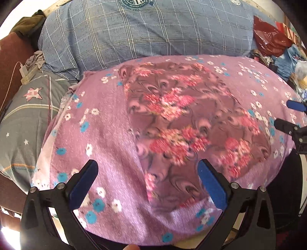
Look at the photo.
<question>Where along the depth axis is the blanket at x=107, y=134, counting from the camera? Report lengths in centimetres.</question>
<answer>20.6 cm.</answer>
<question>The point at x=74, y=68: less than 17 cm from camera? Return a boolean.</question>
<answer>False</answer>
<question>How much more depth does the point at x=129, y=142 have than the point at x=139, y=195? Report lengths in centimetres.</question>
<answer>4.4 cm.</answer>
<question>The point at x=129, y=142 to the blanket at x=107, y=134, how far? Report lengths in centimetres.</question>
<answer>4.7 cm.</answer>
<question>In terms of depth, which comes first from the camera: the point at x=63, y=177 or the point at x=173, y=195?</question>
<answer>The point at x=173, y=195.</answer>
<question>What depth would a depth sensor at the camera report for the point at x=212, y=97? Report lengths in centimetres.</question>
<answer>17.9 cm.</answer>
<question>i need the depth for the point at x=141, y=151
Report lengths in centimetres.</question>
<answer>14.9 cm.</answer>
